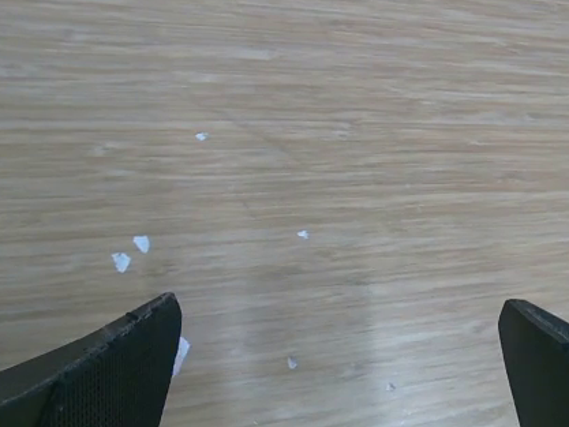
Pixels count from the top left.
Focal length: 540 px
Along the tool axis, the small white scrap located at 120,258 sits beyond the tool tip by 5 centimetres.
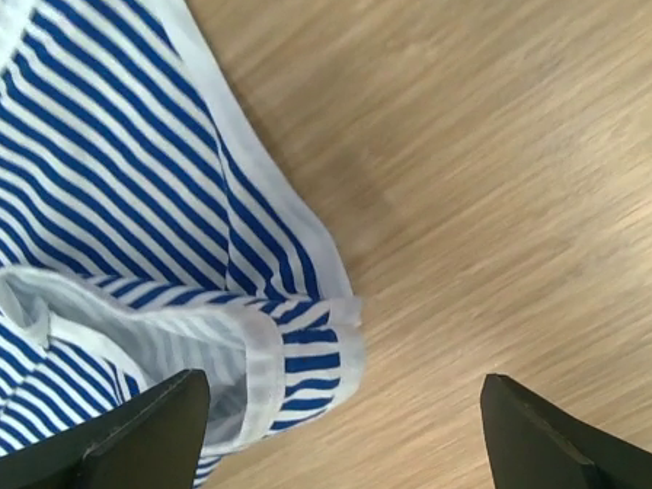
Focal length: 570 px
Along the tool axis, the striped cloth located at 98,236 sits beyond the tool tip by 11 centimetres.
